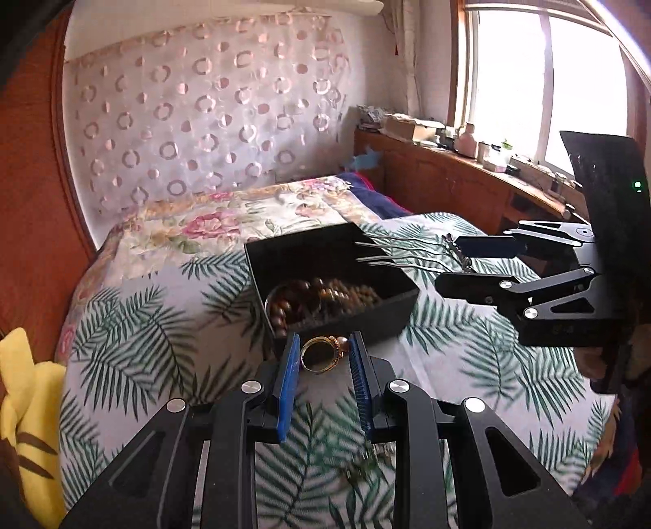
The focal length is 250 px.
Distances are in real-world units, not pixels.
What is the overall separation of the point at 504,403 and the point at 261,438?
22.0 cm

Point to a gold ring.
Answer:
[322,353]

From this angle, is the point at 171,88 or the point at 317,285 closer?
the point at 317,285

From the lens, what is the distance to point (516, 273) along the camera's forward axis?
0.311m

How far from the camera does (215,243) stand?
86.7 centimetres

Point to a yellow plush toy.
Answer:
(25,403)

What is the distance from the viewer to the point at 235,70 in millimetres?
1286

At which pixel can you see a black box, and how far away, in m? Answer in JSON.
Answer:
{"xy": [390, 303], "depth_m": 0.190}

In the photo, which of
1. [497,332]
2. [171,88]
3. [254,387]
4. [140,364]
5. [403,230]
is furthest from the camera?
[171,88]

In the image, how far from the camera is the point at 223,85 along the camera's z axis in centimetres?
133.0

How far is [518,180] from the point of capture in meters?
1.044

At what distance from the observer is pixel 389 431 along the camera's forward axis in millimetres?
63

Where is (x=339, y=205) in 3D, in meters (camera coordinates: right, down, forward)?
(0.065, -0.335, 1.141)

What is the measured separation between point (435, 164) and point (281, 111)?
1240 mm

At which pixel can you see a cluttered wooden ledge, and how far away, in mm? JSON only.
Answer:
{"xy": [467, 162], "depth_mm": 1164}

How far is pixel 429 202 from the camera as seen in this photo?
151.1cm

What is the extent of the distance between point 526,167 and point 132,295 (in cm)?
185.6

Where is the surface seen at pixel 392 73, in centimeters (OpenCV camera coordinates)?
(60.4, -182.7, 163.6)

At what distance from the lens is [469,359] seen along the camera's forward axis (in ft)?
0.673

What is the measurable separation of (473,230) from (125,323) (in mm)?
567

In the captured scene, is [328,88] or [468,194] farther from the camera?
[328,88]
